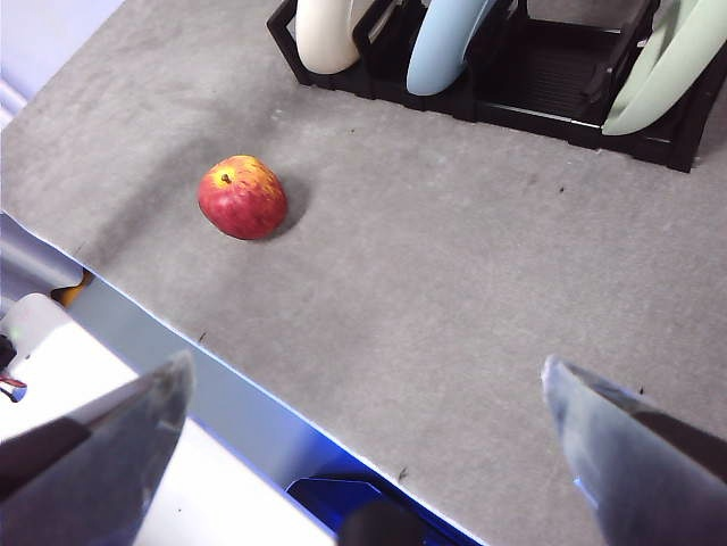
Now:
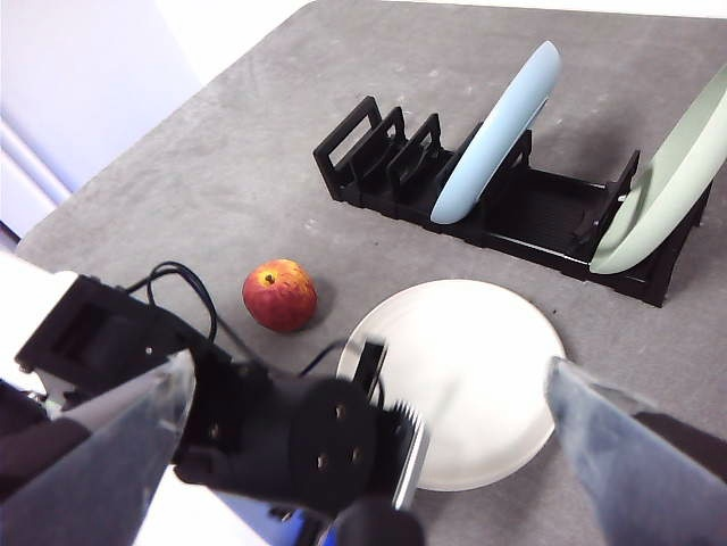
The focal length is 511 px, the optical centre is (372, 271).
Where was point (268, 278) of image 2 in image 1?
[224, 177]
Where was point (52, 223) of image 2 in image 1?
[5, 142]
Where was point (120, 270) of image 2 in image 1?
[77, 186]
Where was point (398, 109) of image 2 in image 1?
out of view
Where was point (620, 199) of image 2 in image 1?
[640, 45]
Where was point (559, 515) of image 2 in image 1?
hidden
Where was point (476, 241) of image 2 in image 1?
[467, 115]
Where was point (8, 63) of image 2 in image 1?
out of view
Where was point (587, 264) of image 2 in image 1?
[600, 127]
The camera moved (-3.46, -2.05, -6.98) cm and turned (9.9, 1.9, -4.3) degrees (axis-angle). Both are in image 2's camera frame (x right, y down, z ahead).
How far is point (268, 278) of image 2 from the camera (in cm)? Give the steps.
Same point in image 1: (224, 177)
Lens distortion: small
Corrected for the turn = (224, 177) rotated by (-9.9, -1.9, 4.3) degrees = (212, 254)
Shift in x = 212 - 268 = -56 px
Pixels from centre = 212 - 372 = -160 px
Depth = (focal length * move right - pixels from centre * move ahead) / shift = (511 * (-3.46) - (-160) * (-6.98)) / (-56) = (-1768.06 - 1116.8) / (-56) = -2884.86 / (-56) = 51.5 cm
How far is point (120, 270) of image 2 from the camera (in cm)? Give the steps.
Same point in image 1: (77, 186)
Lens distortion: small
Corrected for the turn = (77, 186) rotated by (-9.9, -1.9, 4.3) degrees = (63, 252)
Shift in x = 63 - 120 = -57 px
Pixels from centre = 63 - 372 = -309 px
Depth = (focal length * move right - pixels from centre * move ahead) / shift = (511 * (-3.46) - (-309) * (-6.98)) / (-57) = (-1768.06 - 2156.82) / (-57) = -3924.88 / (-57) = 68.9 cm
